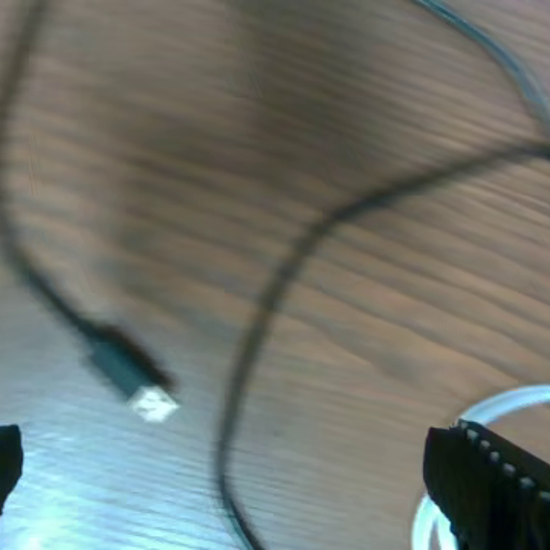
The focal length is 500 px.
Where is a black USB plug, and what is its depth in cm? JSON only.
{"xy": [121, 359], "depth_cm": 19.8}
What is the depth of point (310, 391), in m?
0.21
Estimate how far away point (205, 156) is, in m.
0.21
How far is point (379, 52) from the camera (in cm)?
22.2
